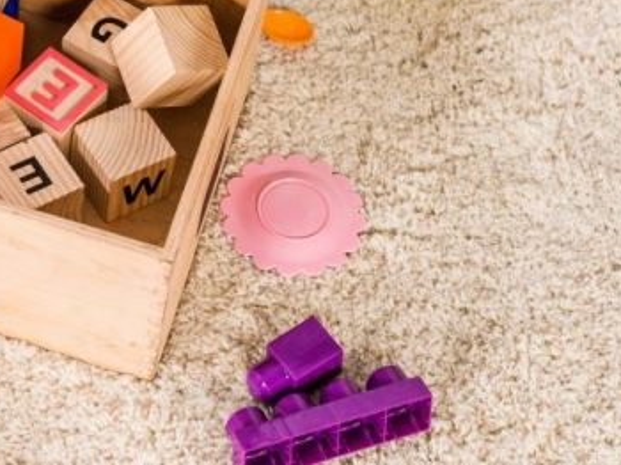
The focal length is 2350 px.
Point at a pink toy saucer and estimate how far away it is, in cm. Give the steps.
Position in the image: (293, 215)
Edges: (222, 201), (364, 228)
Size in the image = √((364 - 222)² + (228 - 201)²) = 145 px
Actual size ≈ 8.5 cm
Depth = focal length × actual size / size in the image = 2350 × 8.5 / 145 = 137.8 cm
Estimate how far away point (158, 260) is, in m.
1.216
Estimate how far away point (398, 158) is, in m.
1.420
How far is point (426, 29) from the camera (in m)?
1.478
